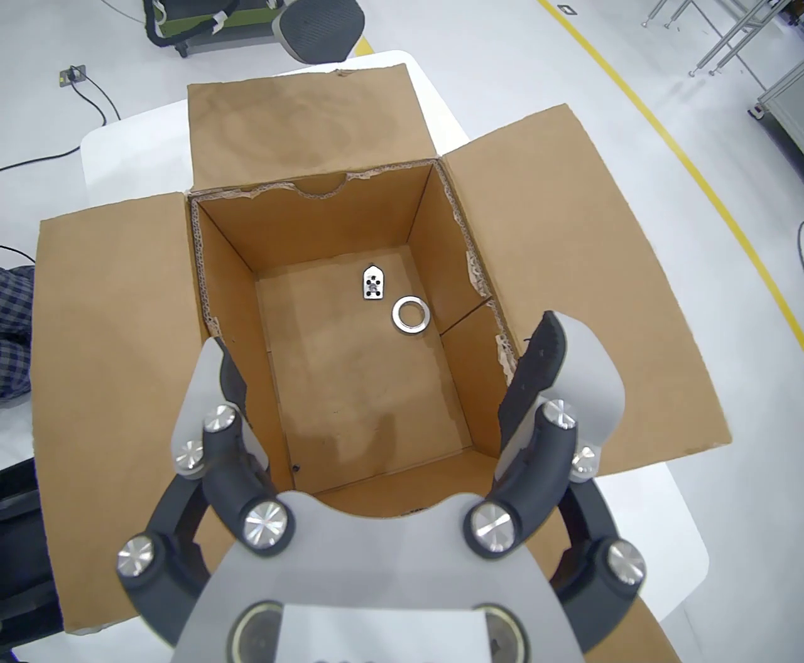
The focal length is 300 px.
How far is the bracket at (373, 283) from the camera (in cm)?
39.4
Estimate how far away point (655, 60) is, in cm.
192.0
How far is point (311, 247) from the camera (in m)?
0.377
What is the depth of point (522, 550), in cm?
5.3
